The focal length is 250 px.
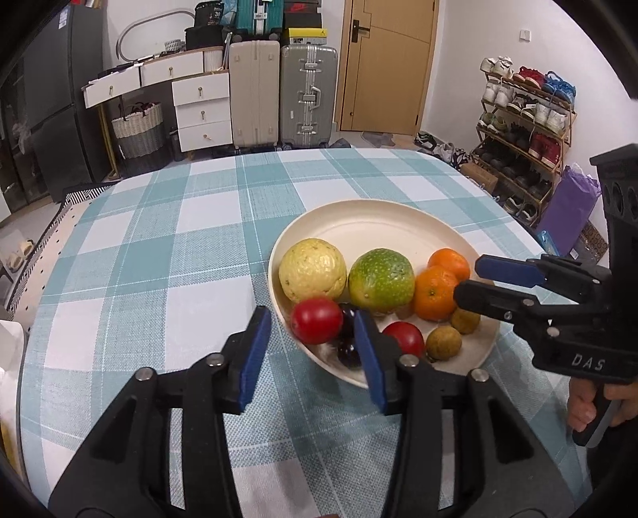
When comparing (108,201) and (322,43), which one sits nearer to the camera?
(108,201)

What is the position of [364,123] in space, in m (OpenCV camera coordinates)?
(0.475, -1.144, 1.987)

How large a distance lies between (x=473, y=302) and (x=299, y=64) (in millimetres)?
1496

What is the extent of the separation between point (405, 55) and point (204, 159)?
1896 millimetres

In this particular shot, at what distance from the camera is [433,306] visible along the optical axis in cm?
15.7

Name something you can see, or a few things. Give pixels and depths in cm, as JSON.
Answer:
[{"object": "red tomato", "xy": [316, 320], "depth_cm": 13.0}, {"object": "checked tablecloth", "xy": [160, 239], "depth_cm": 22.9}]

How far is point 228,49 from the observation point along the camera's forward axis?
38.57 inches

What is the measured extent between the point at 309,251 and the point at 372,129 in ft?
7.431

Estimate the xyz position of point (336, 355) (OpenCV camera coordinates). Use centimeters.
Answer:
(1.6, 6.8, 14.7)

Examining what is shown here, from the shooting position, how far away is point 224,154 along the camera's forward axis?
1.425 m

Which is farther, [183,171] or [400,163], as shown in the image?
[400,163]

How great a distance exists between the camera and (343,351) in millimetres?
135

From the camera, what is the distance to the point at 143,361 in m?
0.135

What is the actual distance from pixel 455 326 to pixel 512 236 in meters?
0.243

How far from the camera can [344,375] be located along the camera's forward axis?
0.404 ft

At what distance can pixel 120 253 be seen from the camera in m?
0.208

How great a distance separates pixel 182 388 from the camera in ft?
0.209

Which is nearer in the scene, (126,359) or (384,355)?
(384,355)
